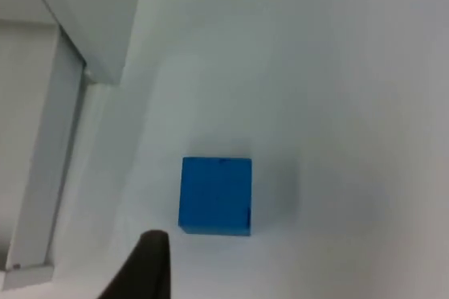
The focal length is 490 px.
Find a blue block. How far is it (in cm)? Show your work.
Position in the image: (216, 194)
Endpoints: (214, 234), (216, 158)
Size in the image = √((216 - 214)² + (234 - 158)²) = 76 px
Real size ≈ 5.5 cm
Depth = focal length · real size / size in the image = 490 · 5.5 / 76 = 35.5 cm
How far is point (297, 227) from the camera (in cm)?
37.4
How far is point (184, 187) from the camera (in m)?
0.346
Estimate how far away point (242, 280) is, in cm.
36.5
